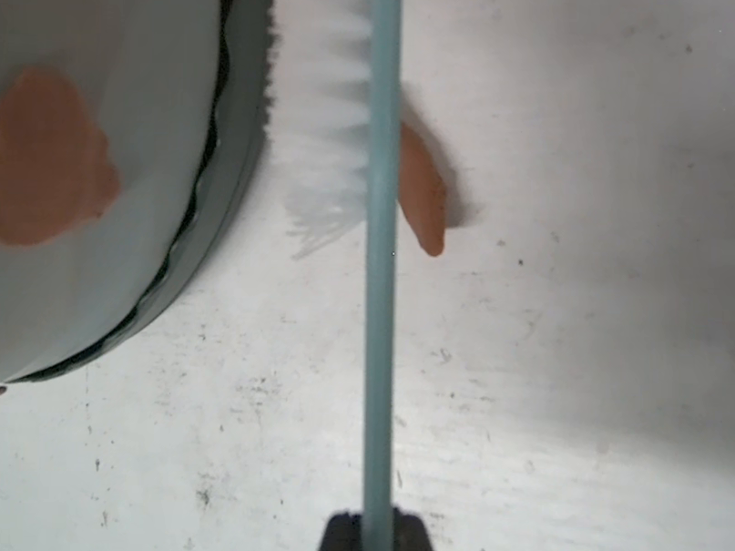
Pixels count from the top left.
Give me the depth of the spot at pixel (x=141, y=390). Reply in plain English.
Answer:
Along the camera's viewing axis, the spot at pixel (x=141, y=390) is 0.216 m out.
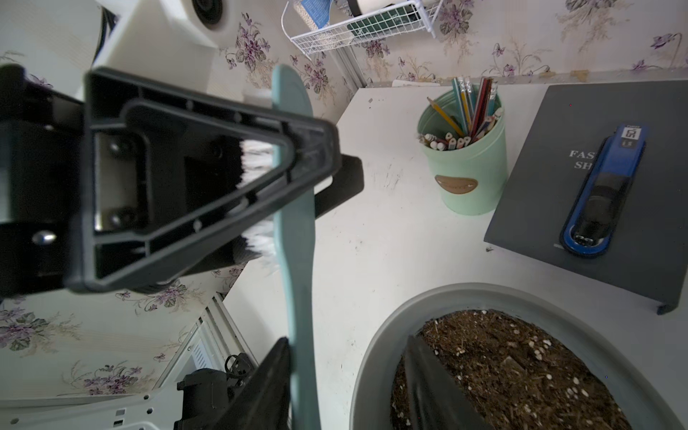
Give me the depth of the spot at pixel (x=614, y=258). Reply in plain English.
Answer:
Along the camera's viewing axis, the spot at pixel (x=614, y=258) is 0.264 m out.
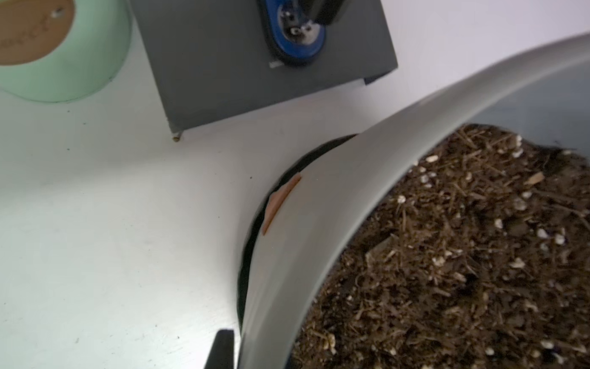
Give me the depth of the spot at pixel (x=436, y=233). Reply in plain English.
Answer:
Along the camera's viewing axis, the spot at pixel (x=436, y=233) is 0.156 m out.
